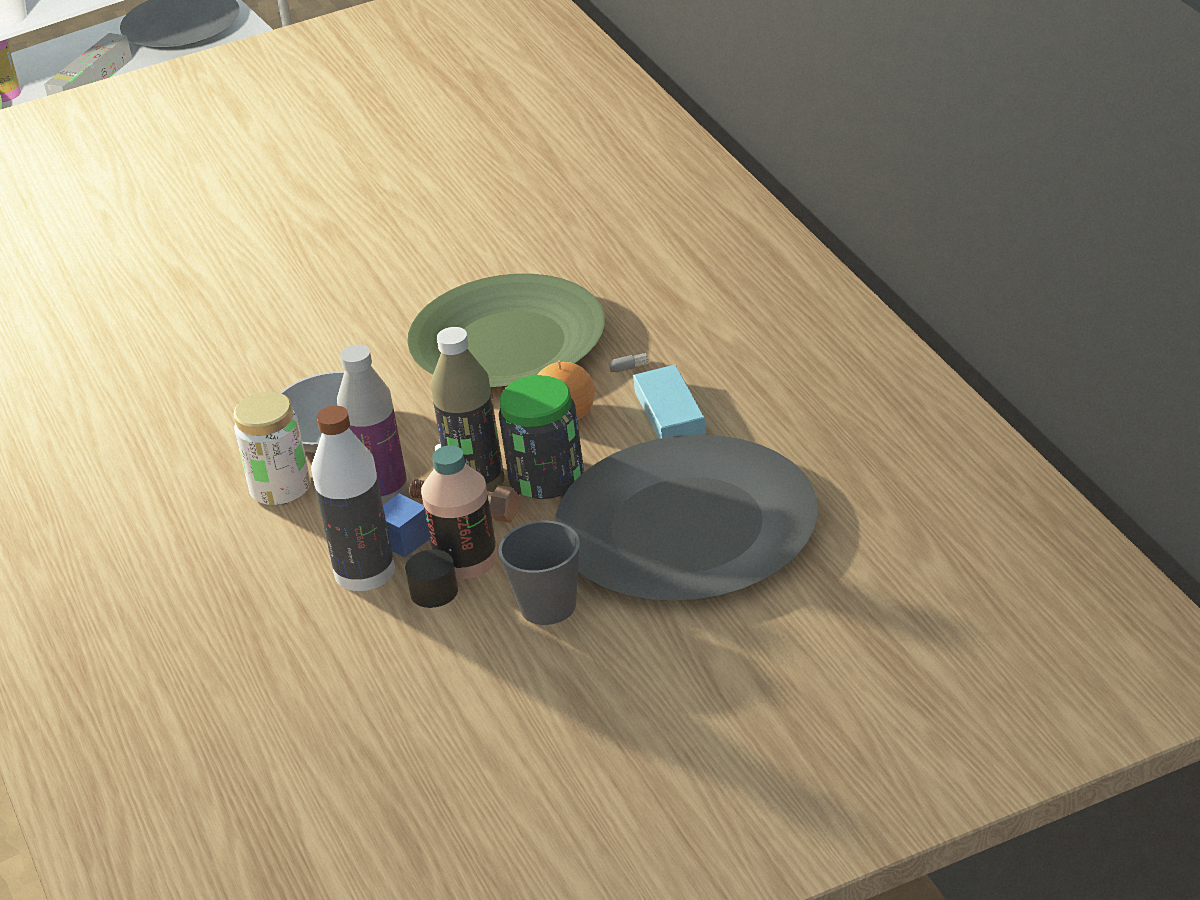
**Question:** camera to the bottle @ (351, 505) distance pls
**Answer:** Looks like 2.45 meters.

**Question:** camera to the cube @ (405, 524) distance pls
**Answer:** Looks like 2.53 meters.

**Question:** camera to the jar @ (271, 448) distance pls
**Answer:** Looks like 2.59 meters.

